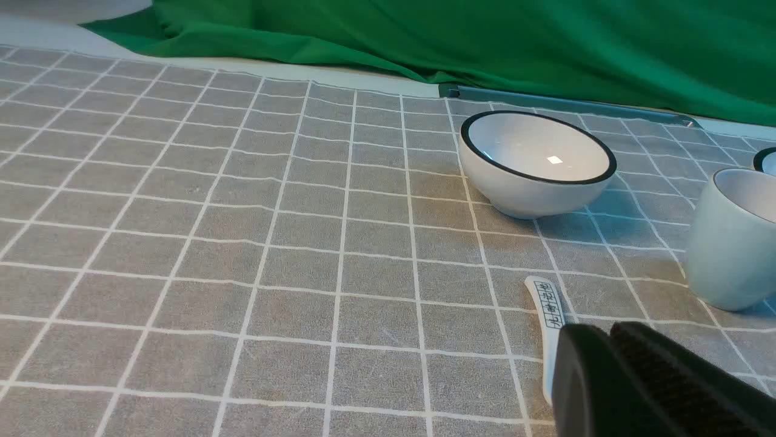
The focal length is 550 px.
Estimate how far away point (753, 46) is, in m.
0.614
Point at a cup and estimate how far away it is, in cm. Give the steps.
Position in the image: (733, 243)
Opposite edges: (730, 168), (730, 311)
Apparent size = 311 - 168 = 143 px
Actual size ≈ 9.2 cm
Depth = focal length * actual size / apparent size = 550 * 9.2 / 143 = 35.4 cm
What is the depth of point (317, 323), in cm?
30.8
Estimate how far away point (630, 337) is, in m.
0.107
